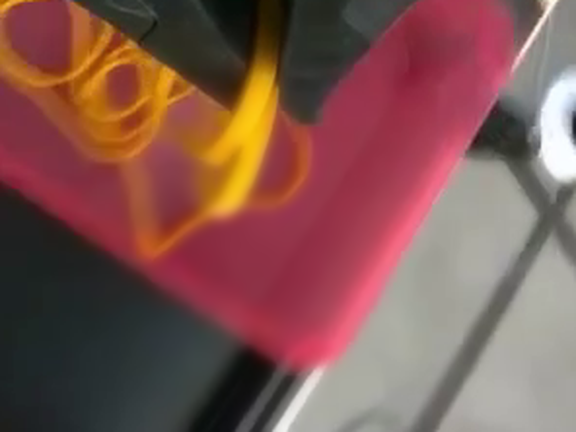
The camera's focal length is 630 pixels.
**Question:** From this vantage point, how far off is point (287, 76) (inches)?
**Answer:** 3.4 in

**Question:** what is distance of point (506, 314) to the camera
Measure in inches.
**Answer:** 67.7 in

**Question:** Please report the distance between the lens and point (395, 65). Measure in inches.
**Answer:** 13.2 in

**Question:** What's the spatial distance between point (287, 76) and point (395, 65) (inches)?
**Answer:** 10.4 in

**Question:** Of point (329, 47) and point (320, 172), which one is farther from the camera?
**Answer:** Point (320, 172)

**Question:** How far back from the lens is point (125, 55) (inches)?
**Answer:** 9.9 in

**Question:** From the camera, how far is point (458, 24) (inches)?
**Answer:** 11.7 in

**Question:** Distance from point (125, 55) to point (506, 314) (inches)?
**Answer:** 64.9 in

